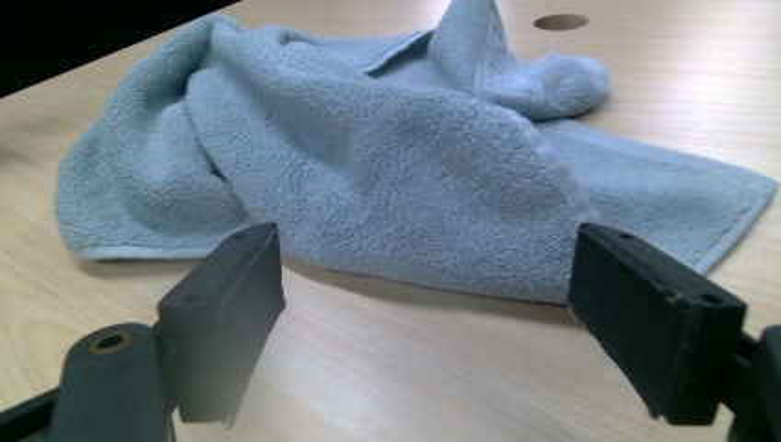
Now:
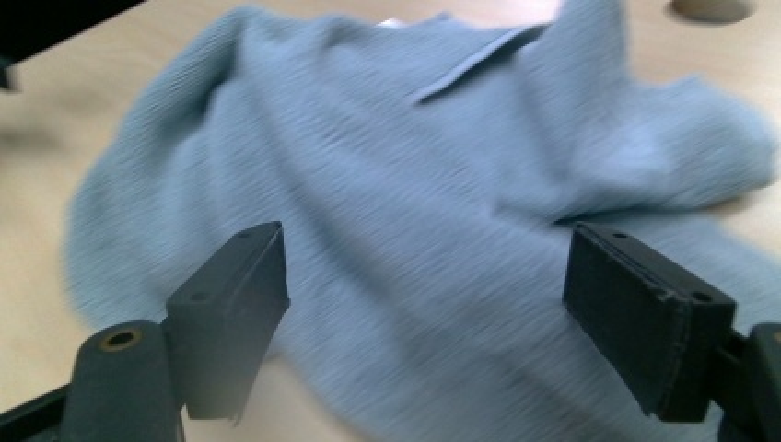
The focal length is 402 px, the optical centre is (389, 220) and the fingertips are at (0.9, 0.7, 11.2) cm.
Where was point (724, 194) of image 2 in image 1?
[581, 102]
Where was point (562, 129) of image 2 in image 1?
[462, 66]
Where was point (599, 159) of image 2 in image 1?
[491, 83]
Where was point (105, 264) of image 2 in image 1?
[96, 205]
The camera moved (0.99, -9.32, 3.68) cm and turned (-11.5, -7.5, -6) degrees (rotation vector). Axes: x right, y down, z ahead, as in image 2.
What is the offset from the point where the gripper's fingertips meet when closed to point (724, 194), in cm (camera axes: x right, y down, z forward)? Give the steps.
Match in image 1: (581, 102)
Lens distortion: small
With the camera's turn undone = (581, 102) rotated by (11.5, 7.5, 6) degrees = (689, 21)
Parallax in y = 21 - 194 = -173 px
Pixels from centre = 21 - 220 = -199 px
Depth = (focal length × move down - pixels from centre × move ahead) / parallax = (402 × (-9.32) - (-199) × 3.68) / (-173) = (-3746.64 - (-732.32)) / (-173) = -3014.32 / (-173) = 17.4 cm
Right of the camera ≈ 14.7 cm
Down from the camera ≈ -1.2 cm
Offset = (right, down, depth) - fingertips = (14.7, -1.2, 17.4) - (0.9, 0.7, 11.2) = (13.8, -1.9, 6.2) cm
Would closing now pinch that exact spot? no
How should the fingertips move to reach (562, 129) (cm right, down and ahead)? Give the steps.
Match in image 1: (462, 66)
Lens distortion: small
With the camera's turn undone = (462, 66) rotated by (11.5, 7.5, 6) degrees = (552, -31)
Parallax in y = -31 - 129 = -160 px
Pixels from centre = -31 - 220 = -251 px
Depth = (focal length × move down - pixels from centre × move ahead) / parallax = (402 × (-9.32) - (-251) × 3.68) / (-160) = (-3746.64 - (-923.68)) / (-160) = -2822.96 / (-160) = 17.6 cm
Right of the camera = (x - centre x) × depth / focal length = (562 - 389) × 17.6 / 402 = 7.6 cm
Down from the camera = (y - centre y) × depth / focal length = (129 - 220) × 17.6 / 402 = -4.0 cm
Offset = (right, down, depth) - fingertips = (7.6, -4.0, 17.6) - (0.9, 0.7, 11.2) = (6.7, -4.7, 6.4) cm
Would closing now pinch that exact spot? no
